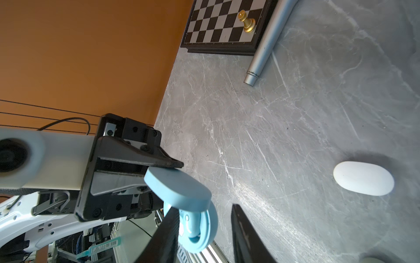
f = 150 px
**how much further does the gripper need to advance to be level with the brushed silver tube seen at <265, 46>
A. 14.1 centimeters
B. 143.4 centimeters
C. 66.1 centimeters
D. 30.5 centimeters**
D

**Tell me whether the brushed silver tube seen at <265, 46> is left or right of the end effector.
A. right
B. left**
A

